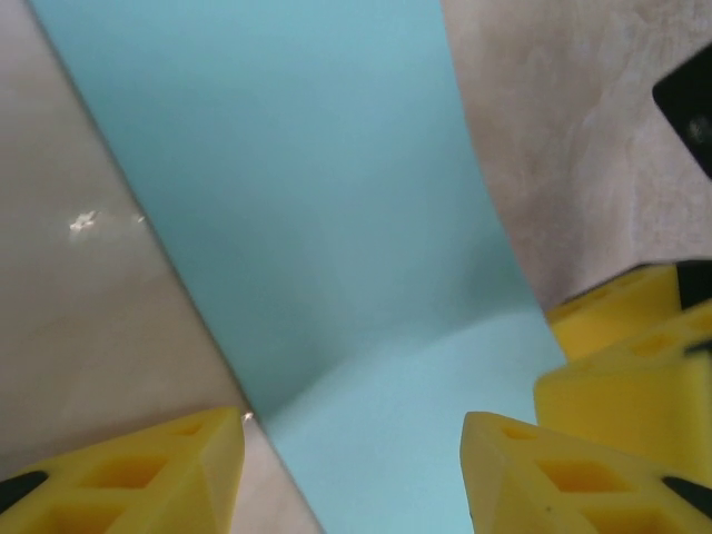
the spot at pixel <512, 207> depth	16 centimeters
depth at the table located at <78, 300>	8 centimeters
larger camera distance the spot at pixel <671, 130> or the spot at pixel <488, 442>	the spot at pixel <671, 130>
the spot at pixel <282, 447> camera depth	11 centimeters
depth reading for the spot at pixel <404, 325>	13 centimeters
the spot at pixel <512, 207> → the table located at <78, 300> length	14 centimeters
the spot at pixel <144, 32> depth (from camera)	8 centimeters
